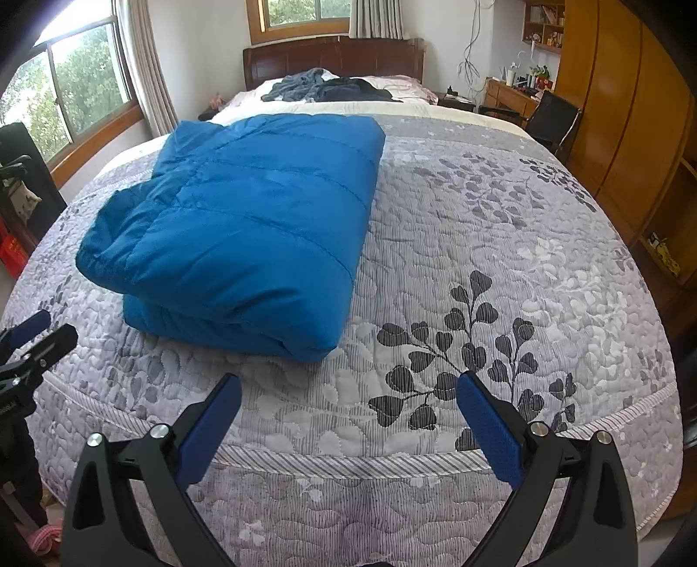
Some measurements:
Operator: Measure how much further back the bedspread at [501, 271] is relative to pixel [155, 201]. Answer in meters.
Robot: Approximately 0.091 meters.
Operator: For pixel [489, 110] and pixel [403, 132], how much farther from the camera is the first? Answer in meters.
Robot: Approximately 0.900 meters.
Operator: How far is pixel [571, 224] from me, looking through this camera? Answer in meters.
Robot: Approximately 0.291 meters.
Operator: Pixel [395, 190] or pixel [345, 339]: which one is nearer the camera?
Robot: Pixel [345, 339].
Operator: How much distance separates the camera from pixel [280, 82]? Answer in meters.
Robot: Approximately 1.713 meters.
